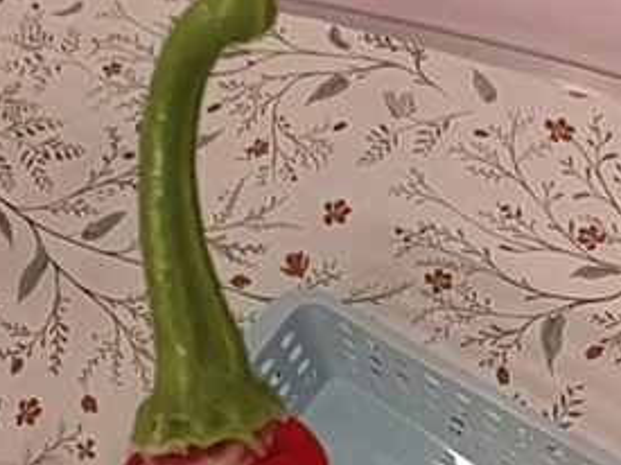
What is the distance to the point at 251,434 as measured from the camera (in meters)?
0.08

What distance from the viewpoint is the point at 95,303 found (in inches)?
17.43

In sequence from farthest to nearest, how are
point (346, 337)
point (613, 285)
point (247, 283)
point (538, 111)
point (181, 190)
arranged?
point (538, 111) > point (247, 283) > point (613, 285) > point (346, 337) > point (181, 190)

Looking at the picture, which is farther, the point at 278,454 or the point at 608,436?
the point at 608,436

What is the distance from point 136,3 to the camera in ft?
1.88

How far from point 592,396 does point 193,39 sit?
347 mm

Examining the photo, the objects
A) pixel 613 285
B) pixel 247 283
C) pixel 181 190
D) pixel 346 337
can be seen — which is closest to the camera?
pixel 181 190

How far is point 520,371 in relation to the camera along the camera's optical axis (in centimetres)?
38.1

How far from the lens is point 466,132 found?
46.1 centimetres

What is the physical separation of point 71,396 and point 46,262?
9.3 cm

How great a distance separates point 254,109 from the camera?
49.8cm

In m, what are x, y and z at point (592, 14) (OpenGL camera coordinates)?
(0.176, 0.136, -0.446)

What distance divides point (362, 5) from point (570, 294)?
0.837 feet

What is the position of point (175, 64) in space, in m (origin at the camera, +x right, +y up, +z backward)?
(-0.014, 0.017, -0.075)

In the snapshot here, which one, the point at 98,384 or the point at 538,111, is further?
the point at 538,111

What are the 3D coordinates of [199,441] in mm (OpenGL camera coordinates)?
(-12, -22, -78)

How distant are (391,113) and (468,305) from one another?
138 mm

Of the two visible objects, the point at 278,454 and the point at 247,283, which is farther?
the point at 247,283

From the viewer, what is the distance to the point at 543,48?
1.598ft

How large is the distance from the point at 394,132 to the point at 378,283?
0.10 m

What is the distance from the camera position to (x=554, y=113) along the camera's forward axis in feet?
1.50

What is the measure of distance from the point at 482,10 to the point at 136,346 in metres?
0.30

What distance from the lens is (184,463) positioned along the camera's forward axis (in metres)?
0.08
